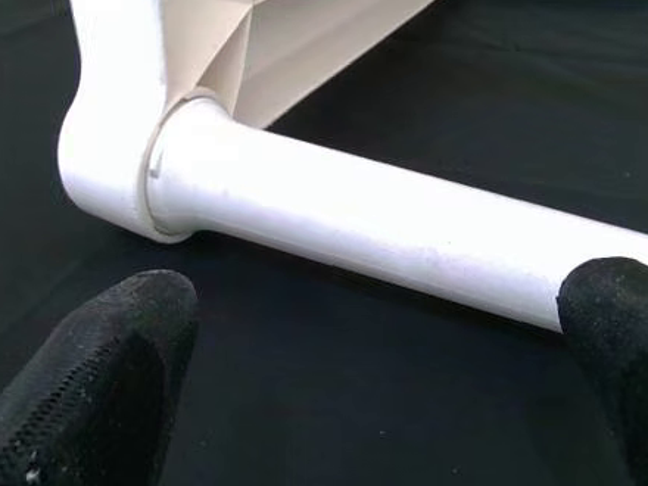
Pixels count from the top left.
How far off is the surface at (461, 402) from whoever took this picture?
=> 18.5 centimeters
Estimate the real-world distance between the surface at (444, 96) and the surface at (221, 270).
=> 22.6 centimeters
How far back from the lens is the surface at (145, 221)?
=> 22.5 centimeters
